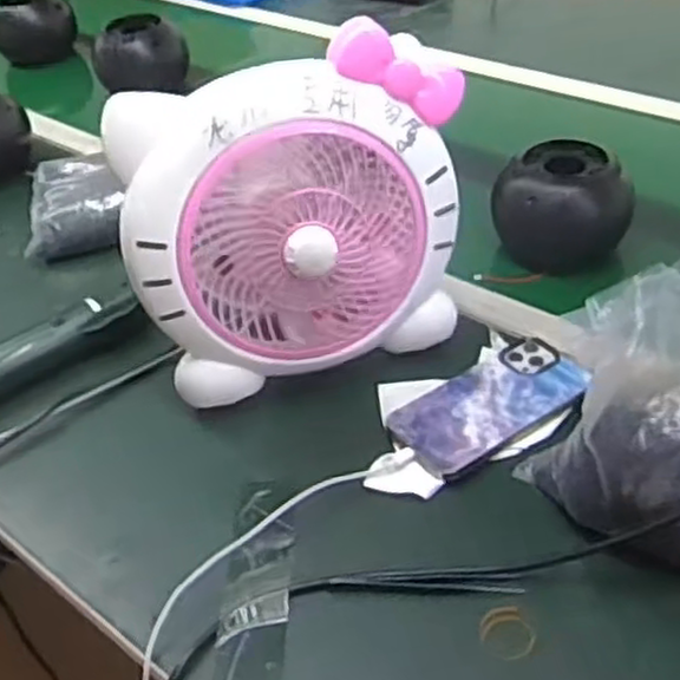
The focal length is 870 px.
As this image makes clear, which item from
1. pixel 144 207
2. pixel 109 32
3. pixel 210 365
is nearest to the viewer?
pixel 144 207

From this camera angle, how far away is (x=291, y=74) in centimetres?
61.0

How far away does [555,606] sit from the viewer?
0.556m

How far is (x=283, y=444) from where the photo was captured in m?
0.739

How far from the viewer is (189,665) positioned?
553mm

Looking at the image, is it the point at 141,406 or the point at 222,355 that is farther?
the point at 141,406

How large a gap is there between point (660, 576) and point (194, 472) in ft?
1.234

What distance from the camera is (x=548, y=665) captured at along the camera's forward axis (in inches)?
20.91

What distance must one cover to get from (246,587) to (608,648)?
23.4 cm

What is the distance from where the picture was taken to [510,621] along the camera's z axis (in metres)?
0.548

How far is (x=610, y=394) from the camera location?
54.1 cm

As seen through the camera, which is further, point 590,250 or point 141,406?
point 590,250

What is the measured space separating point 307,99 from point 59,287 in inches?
16.83

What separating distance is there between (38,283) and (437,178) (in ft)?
1.544

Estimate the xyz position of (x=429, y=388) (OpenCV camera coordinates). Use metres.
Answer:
(0.073, 0.040, 0.710)

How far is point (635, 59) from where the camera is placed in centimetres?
123.8

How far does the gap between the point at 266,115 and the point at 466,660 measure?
1.268 feet

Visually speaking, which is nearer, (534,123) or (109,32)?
(534,123)

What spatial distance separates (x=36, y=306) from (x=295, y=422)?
1.115 feet

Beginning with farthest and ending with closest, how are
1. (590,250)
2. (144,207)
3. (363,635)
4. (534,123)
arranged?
1. (534,123)
2. (590,250)
3. (144,207)
4. (363,635)

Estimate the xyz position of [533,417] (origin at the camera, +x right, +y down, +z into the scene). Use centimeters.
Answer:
(14.9, 5.9, 67.1)

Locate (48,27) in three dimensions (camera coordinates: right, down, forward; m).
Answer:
(-0.455, -0.489, 1.376)

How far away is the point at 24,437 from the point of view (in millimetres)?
729
